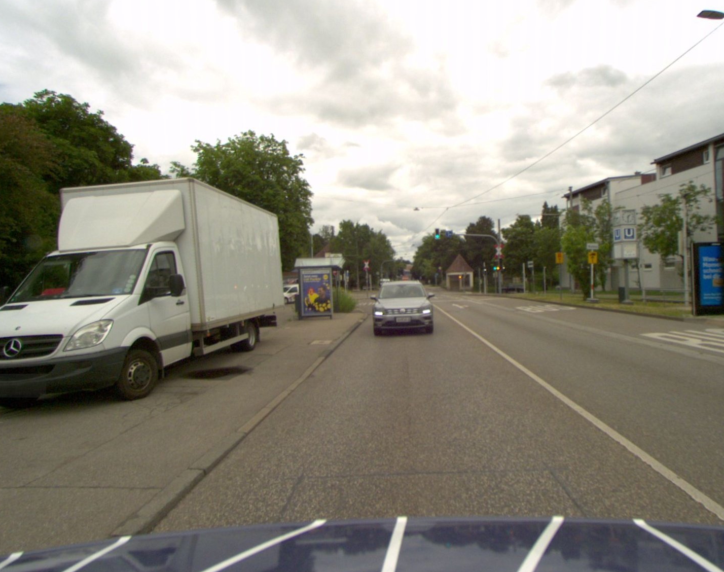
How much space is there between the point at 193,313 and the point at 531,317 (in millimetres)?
16319

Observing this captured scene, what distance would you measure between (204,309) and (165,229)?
1.47 m

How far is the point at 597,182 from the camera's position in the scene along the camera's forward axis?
44.5 m

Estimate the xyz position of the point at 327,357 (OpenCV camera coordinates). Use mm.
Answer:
(-754, 1637, 10672)

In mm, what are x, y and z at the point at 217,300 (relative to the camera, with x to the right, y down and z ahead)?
(-2634, 281, 8796)

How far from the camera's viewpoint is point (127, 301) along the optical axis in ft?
22.2

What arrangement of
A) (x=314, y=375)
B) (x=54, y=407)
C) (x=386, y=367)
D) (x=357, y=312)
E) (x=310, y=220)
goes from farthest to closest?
(x=310, y=220) > (x=357, y=312) > (x=386, y=367) > (x=314, y=375) > (x=54, y=407)

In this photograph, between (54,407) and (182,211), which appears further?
(182,211)

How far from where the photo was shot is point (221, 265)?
29.9 feet

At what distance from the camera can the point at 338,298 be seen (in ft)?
81.7

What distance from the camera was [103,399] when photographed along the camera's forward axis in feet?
20.0

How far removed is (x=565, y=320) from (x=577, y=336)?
17.1 ft

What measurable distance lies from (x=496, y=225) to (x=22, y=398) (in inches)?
2942

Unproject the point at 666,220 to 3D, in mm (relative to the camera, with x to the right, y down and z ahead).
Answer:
(21628, -4640, 30913)

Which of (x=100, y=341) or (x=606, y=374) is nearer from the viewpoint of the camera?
(x=100, y=341)

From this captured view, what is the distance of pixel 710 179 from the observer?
31053 millimetres

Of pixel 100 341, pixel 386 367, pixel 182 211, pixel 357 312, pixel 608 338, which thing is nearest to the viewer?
pixel 100 341

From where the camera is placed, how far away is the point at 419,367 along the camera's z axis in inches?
359

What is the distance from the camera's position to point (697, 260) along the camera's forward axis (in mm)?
13636

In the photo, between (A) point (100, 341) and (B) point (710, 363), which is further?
(B) point (710, 363)

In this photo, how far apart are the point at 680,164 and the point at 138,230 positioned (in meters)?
39.6

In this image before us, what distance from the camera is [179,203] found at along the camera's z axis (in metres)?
7.99

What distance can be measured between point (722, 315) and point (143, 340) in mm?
16166
